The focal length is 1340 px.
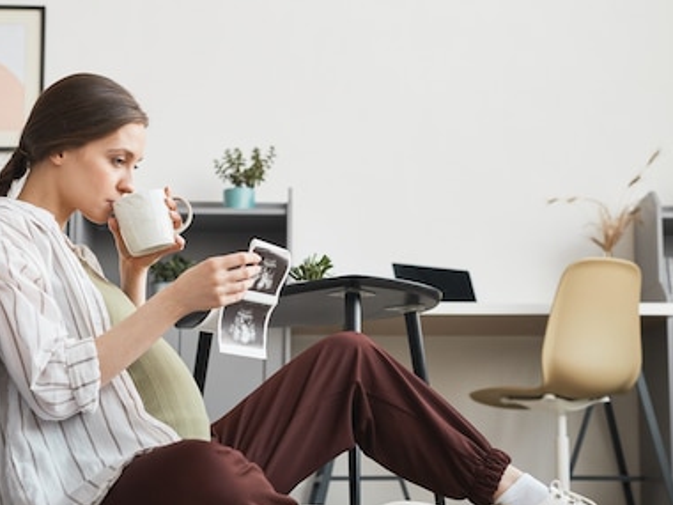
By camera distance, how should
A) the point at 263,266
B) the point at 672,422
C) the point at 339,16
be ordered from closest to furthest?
the point at 263,266
the point at 672,422
the point at 339,16

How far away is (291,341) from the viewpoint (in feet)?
15.7

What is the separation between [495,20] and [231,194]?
4.13 ft

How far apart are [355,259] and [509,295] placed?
1.90ft

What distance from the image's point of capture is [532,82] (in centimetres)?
504

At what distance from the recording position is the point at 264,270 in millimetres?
1869

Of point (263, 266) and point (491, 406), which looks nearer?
point (263, 266)

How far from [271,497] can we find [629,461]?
332 centimetres

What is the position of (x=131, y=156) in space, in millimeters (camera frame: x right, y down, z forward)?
(-299, -140, 1982)

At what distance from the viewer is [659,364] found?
4.46 meters

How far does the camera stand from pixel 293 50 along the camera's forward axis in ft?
16.7

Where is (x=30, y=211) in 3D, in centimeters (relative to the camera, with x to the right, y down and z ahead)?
(-43, -6, 190)

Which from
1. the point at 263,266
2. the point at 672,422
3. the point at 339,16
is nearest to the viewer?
the point at 263,266

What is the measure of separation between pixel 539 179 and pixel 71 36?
183 cm

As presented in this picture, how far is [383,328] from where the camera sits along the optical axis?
4.80m

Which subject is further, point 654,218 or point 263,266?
point 654,218

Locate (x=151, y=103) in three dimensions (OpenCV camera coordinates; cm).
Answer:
(-69, -55, 504)

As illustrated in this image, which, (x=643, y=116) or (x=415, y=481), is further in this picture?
(x=643, y=116)

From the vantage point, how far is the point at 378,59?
5.08 metres

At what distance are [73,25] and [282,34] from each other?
30.9 inches

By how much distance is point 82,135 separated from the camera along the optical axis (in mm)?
1940

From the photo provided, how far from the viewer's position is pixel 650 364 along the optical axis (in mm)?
4586

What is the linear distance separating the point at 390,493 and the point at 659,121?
1.71m
